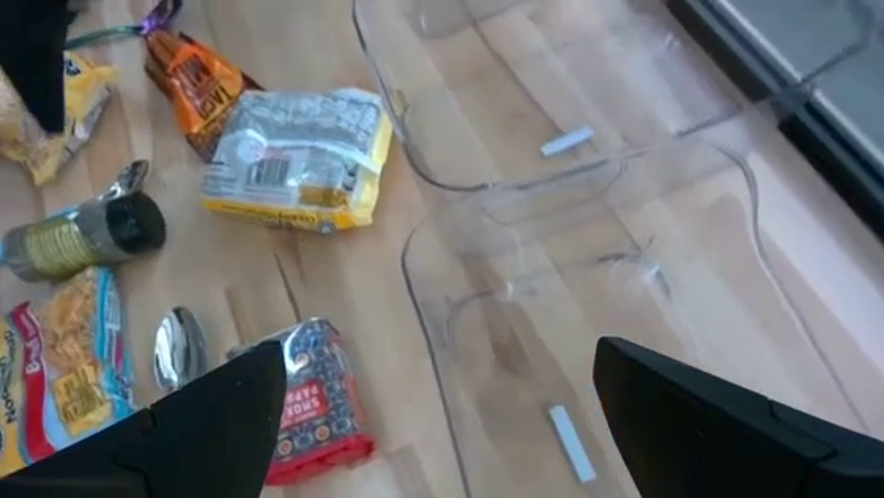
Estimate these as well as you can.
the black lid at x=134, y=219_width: 3.7 cm
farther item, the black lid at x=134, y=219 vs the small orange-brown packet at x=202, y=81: The small orange-brown packet
